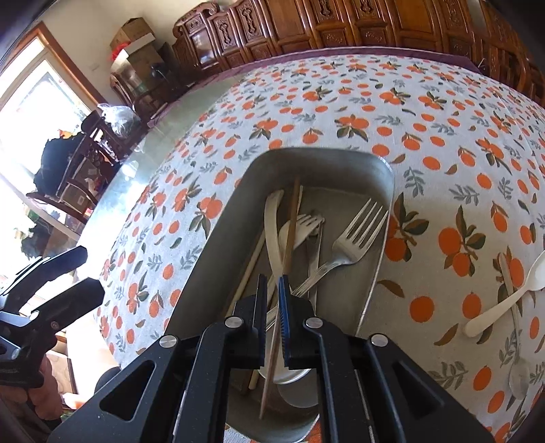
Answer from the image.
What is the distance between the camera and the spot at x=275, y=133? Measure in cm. 28.8 centimeters
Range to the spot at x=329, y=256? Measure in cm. 16.9 centimeters
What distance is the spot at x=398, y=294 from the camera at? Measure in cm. 13.3 centimeters
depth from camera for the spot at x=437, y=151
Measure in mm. 171 millimeters
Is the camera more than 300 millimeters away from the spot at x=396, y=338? no
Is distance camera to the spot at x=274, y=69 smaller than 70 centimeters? yes
